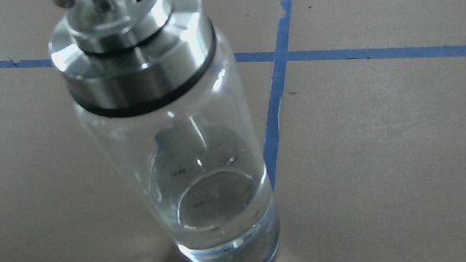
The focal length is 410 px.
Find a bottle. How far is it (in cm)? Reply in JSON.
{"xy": [145, 63], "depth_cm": 11.5}
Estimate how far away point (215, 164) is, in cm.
15.4
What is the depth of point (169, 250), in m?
0.245
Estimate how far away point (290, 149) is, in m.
0.270
